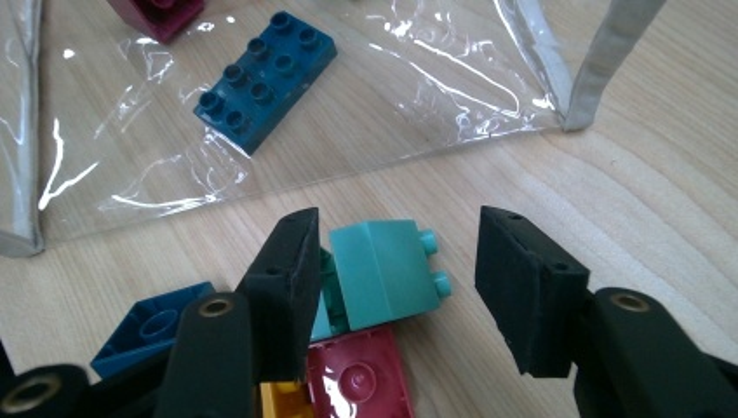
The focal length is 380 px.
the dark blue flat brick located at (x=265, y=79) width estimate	3.2 cm.
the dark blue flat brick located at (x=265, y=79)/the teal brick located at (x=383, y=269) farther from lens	The dark blue flat brick.
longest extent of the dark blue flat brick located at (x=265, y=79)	6.2 cm.
